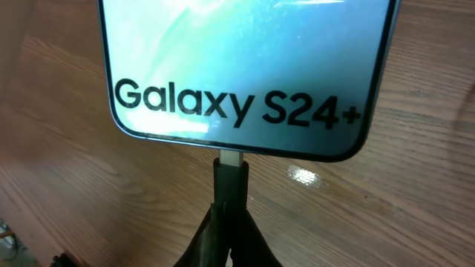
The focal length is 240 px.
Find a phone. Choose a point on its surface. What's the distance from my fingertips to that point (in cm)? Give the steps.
Where the fingertips would meet: pixel (234, 220), depth ≈ 9.5 cm
Phone: pixel (245, 75), depth ≈ 6.2 cm
Forward = object depth - fingertip depth = 6.2 - 9.5 = -3.3 cm
Right of the fingertips ≈ 0.3 cm
Down from the fingertips ≈ -4.9 cm
Straight-line distance = √(forward² + right² + down²) = √((-3.3)² + 0.3² + (-4.9)²) = 5.9 cm
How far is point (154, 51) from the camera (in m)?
0.064
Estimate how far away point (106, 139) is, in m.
0.455
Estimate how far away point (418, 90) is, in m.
0.270
